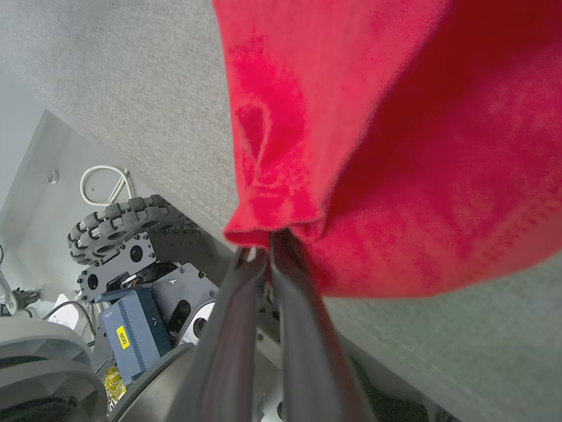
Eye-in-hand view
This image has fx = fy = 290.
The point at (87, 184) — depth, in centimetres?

about 96 centimetres

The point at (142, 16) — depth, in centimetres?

about 16 centimetres

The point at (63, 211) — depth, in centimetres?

about 102 centimetres

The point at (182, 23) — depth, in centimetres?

about 15 centimetres

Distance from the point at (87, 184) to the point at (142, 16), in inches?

about 40 inches

